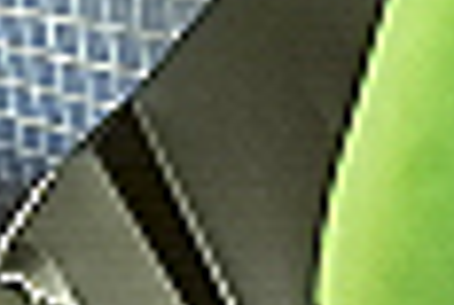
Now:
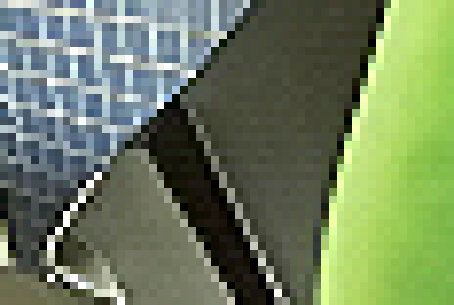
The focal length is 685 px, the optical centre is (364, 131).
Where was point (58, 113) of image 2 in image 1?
[9, 113]
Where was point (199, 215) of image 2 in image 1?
[147, 217]
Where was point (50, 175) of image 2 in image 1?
[2, 175]
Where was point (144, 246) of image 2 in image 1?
[93, 248]
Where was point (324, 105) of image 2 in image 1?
[267, 111]
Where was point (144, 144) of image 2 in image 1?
[94, 144]
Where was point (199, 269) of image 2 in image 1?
[147, 271]
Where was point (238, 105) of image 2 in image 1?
[185, 109]
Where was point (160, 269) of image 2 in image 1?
[109, 272]
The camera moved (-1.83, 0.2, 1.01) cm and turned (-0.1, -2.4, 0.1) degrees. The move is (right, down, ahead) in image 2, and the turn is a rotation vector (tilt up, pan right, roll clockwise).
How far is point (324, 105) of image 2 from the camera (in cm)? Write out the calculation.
In image 1: (267, 111)
Lens distortion: small
Corrected for the turn = (267, 111) rotated by (0.1, 2.4, -0.1) degrees = (296, 110)
Disparity in x = 296 - 324 = -28 px
Pixels from centre = 296 - 364 = -68 px
Depth = (focal length * move right - pixels from centre * move ahead) / disparity = (685 * (-1.83) - (-68) * 1.01) / (-28) = (-1253.55 - (-68.68)) / (-28) = -1184.87 / (-28) = 42.3 cm
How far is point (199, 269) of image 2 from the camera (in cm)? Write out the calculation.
In image 1: (147, 271)
Lens distortion: small
Corrected for the turn = (147, 271) rotated by (0.1, 2.4, -0.1) degrees = (178, 268)
Disparity in x = 178 - 199 = -21 px
Pixels from centre = 178 - 364 = -186 px
Depth = (focal length * move right - pixels from centre * move ahead) / disparity = (685 * (-1.83) - (-186) * 1.01) / (-21) = (-1253.55 - (-187.86)) / (-21) = -1065.69 / (-21) = 50.7 cm
